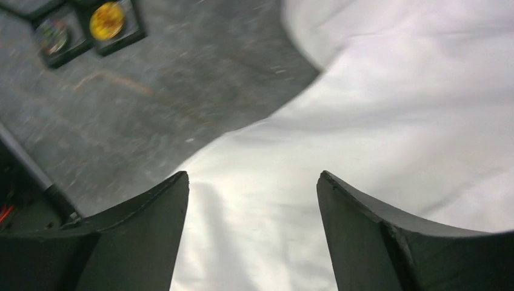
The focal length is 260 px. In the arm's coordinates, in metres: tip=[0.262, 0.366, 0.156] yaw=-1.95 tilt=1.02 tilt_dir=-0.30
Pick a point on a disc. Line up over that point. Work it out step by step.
Disc: at (52, 36)
Where the gripper would land: (270, 178)
Error right in the picture: about -0.286 m
Error up in the picture: about 0.184 m
Picture right, in the arm's axes = (cos(yaw), sin(yaw)) = (cos(-1.95), sin(-1.95)) = (-0.370, -0.929)
Picture up, in the arm's axes = (-sin(yaw), cos(yaw)) = (0.929, -0.370)
Move = error right * picture right + error up * picture up = -0.286 * (-0.370, -0.929) + 0.184 * (0.929, -0.370) = (0.277, 0.198) m
Target = tip + move = (0.262, 0.366) + (0.277, 0.198) = (0.539, 0.564) m
Length of the move = sqrt(0.277^2 + 0.198^2) = 0.340 m
Lined up before moving (within 0.02 m)? 0.340 >= 0.02, so no
